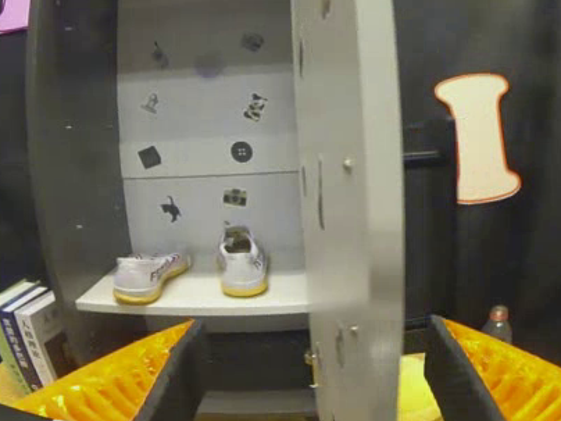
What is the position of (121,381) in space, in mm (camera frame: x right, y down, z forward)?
(-46, 57, 117)

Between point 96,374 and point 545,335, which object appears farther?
point 545,335

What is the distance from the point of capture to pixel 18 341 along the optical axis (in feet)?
2.222

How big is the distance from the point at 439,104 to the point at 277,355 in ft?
2.098

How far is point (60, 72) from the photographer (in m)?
0.575

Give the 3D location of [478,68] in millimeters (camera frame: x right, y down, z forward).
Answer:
(415, -334, 847)

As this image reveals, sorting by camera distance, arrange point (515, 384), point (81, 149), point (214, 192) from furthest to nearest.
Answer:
point (214, 192) > point (81, 149) > point (515, 384)

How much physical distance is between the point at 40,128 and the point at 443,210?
29.82 inches

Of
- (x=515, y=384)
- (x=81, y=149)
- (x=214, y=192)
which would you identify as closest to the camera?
(x=515, y=384)

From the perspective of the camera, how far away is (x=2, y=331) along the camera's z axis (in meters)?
0.680

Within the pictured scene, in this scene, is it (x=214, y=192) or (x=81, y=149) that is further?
(x=214, y=192)

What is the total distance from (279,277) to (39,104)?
0.456 metres

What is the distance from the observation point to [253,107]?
2.660ft

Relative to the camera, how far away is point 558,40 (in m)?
0.798

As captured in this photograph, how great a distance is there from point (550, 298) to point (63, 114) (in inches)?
40.95

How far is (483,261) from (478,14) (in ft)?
2.040

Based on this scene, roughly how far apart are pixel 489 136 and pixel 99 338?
853 mm

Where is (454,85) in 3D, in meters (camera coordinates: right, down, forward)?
(0.360, -0.291, 0.858)

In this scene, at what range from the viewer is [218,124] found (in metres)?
0.817

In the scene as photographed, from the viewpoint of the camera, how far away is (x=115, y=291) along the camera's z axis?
589 mm

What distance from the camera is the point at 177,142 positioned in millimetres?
823

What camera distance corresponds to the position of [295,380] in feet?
2.205
